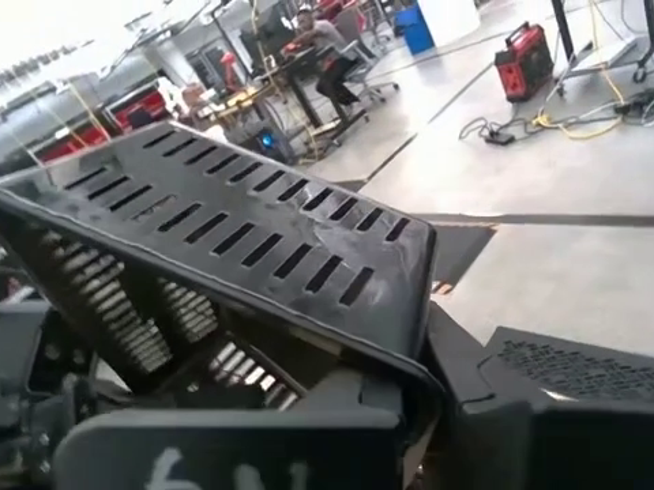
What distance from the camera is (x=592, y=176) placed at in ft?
7.17

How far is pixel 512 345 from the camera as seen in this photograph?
2.697 ft

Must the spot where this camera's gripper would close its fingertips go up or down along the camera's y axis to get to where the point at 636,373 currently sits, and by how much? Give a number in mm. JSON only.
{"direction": "down", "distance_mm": 180}

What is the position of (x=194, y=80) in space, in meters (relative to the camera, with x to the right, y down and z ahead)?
(-1.312, -1.633, 4.475)

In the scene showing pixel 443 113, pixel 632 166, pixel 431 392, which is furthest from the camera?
pixel 443 113

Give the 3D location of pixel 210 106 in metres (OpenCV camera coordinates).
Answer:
(-1.172, -1.403, 4.559)

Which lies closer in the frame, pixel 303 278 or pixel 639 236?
pixel 303 278

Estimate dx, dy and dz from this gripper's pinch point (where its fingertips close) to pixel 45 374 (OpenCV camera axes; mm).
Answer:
(-153, 44, 112)

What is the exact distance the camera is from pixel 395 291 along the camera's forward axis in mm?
90

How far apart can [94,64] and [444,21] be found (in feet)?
12.00

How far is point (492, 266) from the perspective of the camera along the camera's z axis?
6.604 ft

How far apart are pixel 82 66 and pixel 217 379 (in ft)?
15.44

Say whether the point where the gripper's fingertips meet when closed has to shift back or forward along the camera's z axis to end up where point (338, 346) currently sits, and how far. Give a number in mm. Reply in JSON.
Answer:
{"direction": "back", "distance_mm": 30}

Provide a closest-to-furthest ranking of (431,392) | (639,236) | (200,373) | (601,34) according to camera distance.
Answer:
(431,392)
(200,373)
(639,236)
(601,34)

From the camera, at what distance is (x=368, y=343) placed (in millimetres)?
77

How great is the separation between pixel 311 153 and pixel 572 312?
144.44 inches

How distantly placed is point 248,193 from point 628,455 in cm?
9.5

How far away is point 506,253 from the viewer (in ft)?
6.67

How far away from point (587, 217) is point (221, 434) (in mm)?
2262

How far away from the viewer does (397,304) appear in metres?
0.09

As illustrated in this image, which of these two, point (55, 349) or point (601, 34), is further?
point (601, 34)

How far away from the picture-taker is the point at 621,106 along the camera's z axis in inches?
101.83

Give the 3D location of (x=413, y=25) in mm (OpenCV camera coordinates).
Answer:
(1010, -2555, 5068)

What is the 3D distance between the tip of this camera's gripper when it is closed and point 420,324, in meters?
0.02

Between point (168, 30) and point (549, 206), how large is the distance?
3.89 m

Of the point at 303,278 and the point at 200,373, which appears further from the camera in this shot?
the point at 200,373

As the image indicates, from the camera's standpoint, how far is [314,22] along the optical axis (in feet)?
14.97
